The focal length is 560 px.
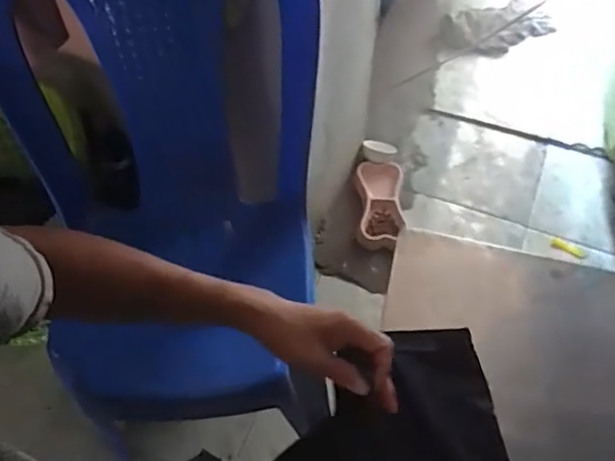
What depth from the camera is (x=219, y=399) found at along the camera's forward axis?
734 mm

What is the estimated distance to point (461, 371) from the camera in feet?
2.001

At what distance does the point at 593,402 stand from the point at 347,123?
768 millimetres

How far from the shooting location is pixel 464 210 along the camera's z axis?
4.730 ft

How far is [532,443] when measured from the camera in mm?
589

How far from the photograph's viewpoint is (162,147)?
2.533 ft

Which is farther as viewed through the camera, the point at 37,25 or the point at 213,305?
the point at 37,25

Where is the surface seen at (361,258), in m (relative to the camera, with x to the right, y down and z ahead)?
(0.127, 0.066, 1.334)

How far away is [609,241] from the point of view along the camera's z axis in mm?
1379

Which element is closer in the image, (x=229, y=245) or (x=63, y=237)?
(x=63, y=237)

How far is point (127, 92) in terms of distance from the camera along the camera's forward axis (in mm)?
748

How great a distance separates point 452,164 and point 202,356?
104.5 cm

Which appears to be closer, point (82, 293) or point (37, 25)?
point (82, 293)

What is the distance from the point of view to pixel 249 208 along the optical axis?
2.859 feet

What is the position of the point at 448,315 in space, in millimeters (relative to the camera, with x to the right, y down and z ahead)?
(159, 96, 644)

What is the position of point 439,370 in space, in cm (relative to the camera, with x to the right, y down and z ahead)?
(14.1, 15.0, 61.2)

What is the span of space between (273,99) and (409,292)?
323 millimetres

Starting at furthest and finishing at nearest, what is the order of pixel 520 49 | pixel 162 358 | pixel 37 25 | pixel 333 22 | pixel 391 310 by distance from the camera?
pixel 520 49 > pixel 333 22 > pixel 37 25 > pixel 162 358 > pixel 391 310

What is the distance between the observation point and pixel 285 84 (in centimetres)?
77.2

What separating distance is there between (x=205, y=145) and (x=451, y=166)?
0.937 metres

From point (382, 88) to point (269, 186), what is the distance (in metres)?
0.958

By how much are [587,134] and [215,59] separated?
1959 mm

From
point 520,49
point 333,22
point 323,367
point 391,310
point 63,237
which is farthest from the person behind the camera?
point 520,49
